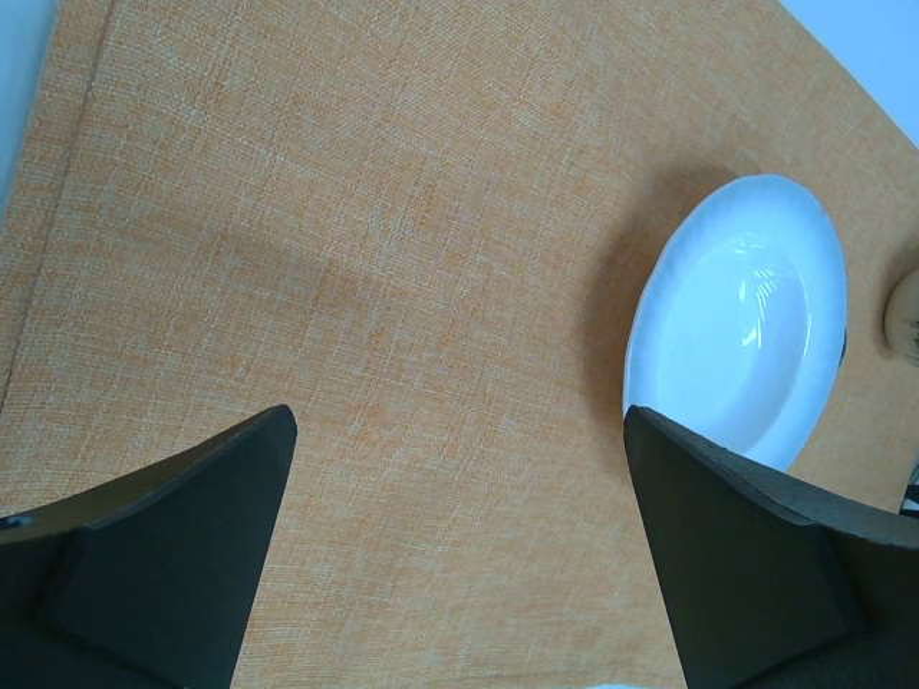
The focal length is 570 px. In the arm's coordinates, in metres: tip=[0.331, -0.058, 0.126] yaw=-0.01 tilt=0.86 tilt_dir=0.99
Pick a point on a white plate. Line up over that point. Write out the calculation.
White plate: at (738, 329)
Where the gripper would land: (327, 352)
Offset right in the picture ≈ 0.271 m
Offset up in the picture ≈ -0.011 m, after correcting for the viewing angle (in raw pixels, the point is above the landing spot)
Picture right, in the arm's axes = (cos(yaw), sin(yaw)) = (cos(-0.01), sin(-0.01)) = (1.000, -0.010)
Picture up, in the arm's axes = (-sin(yaw), cos(yaw)) = (0.010, 1.000)
Move = offset right · picture right + offset up · picture up = 0.271 · (1.000, -0.010) + (-0.011) · (0.010, 1.000) = (0.271, -0.014) m
Target = tip + move = (0.331, -0.058) + (0.271, -0.014) = (0.602, -0.072) m
Distance to move = √(0.271² + (-0.014)²) = 0.271 m
Lined up before moving (within 0.02 m)? 0.271 ≥ 0.02, so no
